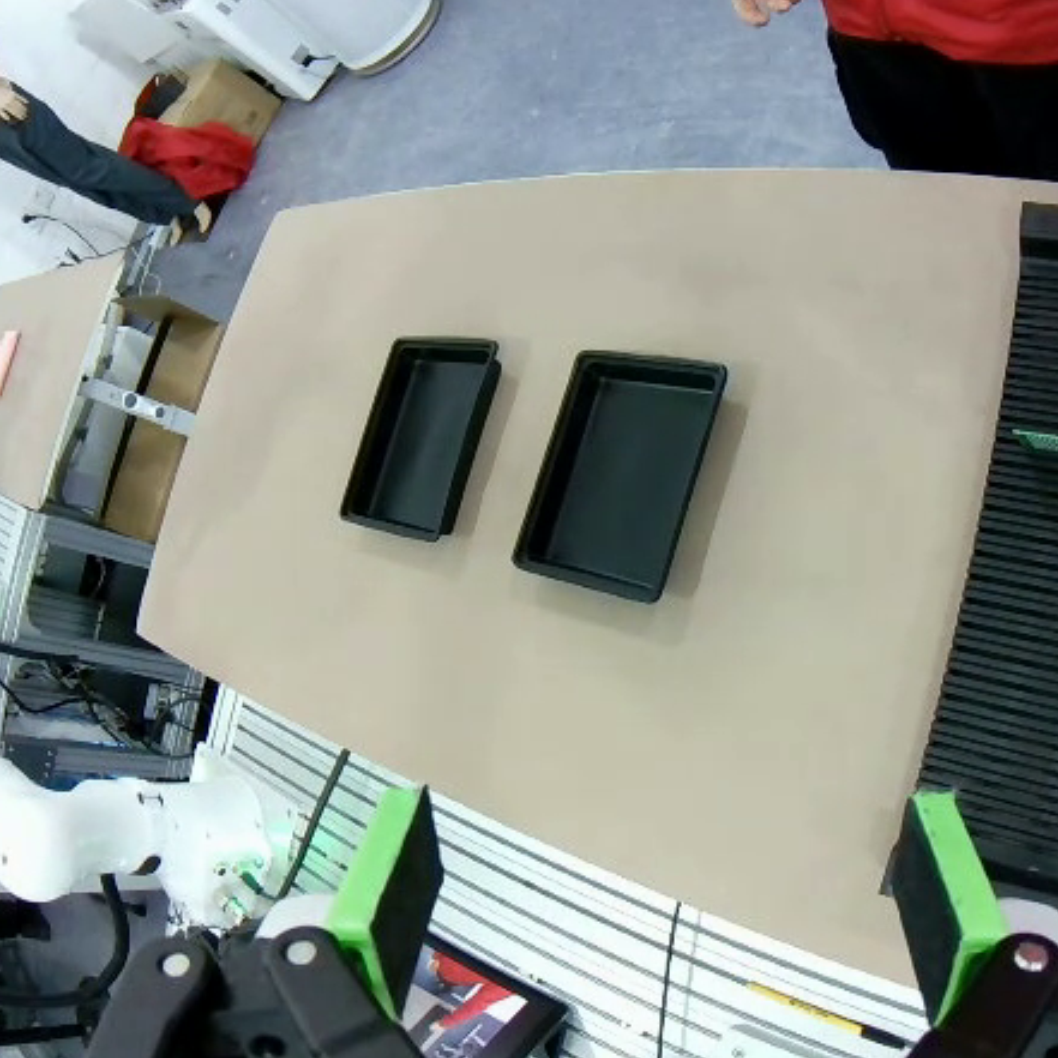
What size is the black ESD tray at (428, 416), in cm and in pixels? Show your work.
True span ≈ 19.2 cm
Edge pixels: (392, 531), (451, 338)
Span in the image = √((451 - 392)² + (531 - 338)²) = 202 px
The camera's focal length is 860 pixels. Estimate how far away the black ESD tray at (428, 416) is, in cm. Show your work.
Distance = focal length · true span / span in the image = 860 · 19.2 / 202 = 81.7 cm
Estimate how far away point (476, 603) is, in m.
0.733
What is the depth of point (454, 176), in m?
2.158
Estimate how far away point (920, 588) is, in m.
0.570
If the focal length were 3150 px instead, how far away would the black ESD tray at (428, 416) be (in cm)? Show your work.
Distance = focal length · true span / span in the image = 3150 · 19.2 / 202 = 299.4 cm
